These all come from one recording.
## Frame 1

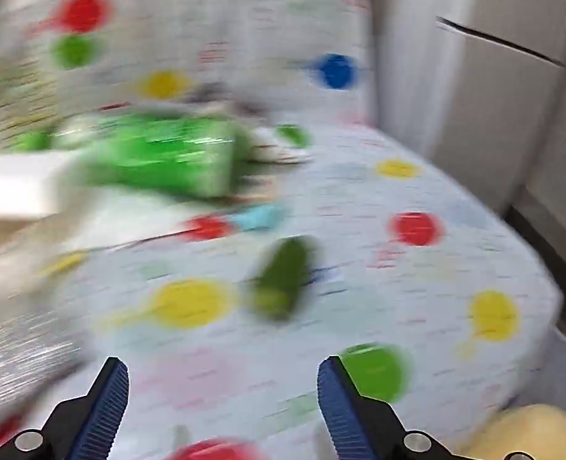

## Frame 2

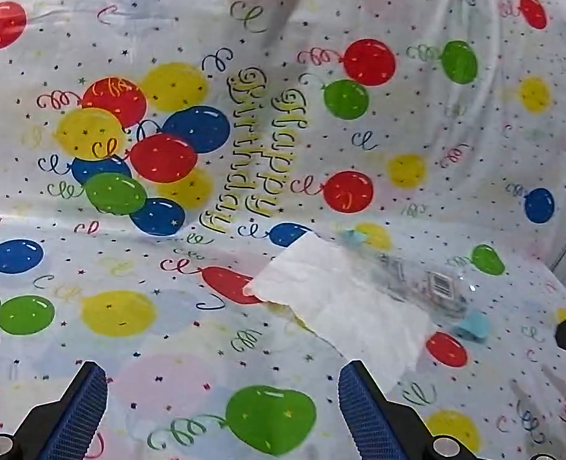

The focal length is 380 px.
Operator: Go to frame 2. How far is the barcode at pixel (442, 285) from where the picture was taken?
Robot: 34.0 centimetres
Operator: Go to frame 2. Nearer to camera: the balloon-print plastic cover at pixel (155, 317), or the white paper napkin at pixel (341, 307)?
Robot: The balloon-print plastic cover
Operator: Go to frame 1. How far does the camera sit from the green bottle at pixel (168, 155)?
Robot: 28.6 centimetres
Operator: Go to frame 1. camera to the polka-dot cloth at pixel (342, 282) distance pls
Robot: 26.3 centimetres
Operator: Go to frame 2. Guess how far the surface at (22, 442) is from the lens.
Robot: 5.9 centimetres
